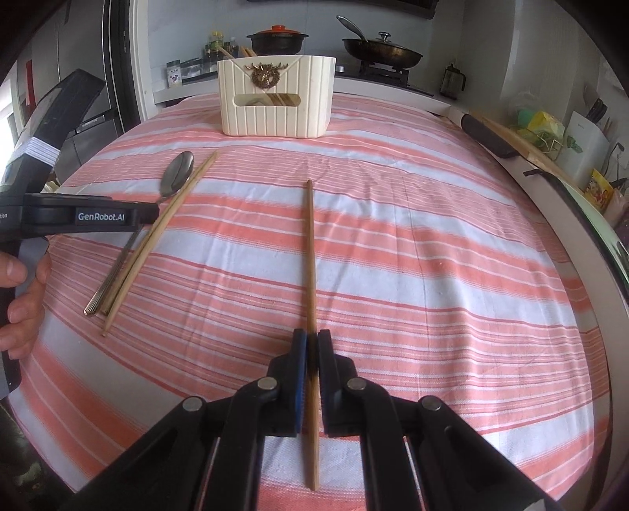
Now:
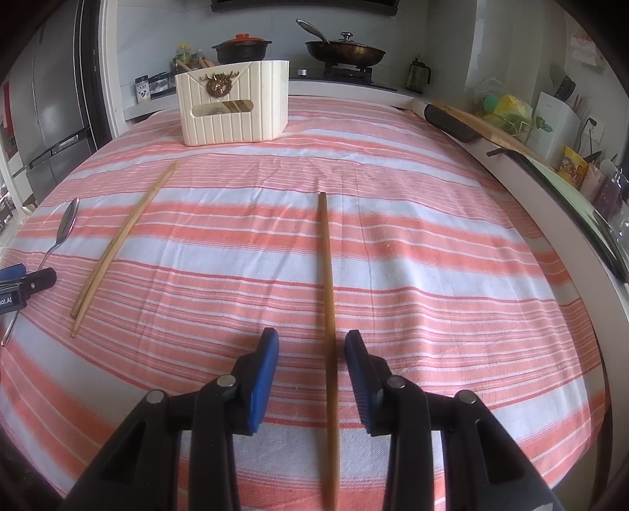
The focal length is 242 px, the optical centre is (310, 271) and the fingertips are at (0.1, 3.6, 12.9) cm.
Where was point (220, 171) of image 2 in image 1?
[266, 166]
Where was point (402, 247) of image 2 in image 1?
[453, 266]
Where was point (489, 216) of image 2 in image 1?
[524, 238]
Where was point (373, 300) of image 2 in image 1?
[428, 319]
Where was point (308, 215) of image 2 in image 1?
[363, 224]
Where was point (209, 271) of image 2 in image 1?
[263, 276]
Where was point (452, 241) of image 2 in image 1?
[494, 263]
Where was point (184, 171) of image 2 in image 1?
[225, 162]
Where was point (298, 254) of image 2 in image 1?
[356, 265]
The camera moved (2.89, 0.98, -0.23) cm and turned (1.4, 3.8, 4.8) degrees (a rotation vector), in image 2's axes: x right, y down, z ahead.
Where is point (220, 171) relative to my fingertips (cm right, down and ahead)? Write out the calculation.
Same point in image 1: (266, 166)
Lens distortion: too large to triangulate
Estimated depth: about 24.5 cm
Right of the camera: about -10.2 cm
Down from the camera: about -11.4 cm
From the fingertips = (right, down, depth) - fingertips = (-10.2, -11.4, 24.5) - (0.1, 3.6, 12.9) = (-10.3, -15.0, 11.6) cm
If I closed now, would that point be between the fingertips? no
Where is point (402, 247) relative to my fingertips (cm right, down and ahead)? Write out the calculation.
Same point in image 1: (453, 266)
Lens distortion: too large to triangulate
Estimated depth: about 17.5 cm
Right of the camera: about 7.0 cm
Down from the camera: about -1.8 cm
From the fingertips = (right, down, depth) - fingertips = (7.0, -1.8, 17.5) - (0.1, 3.6, 12.9) = (6.9, -5.4, 4.6) cm
If I closed now, would that point be between the fingertips? no
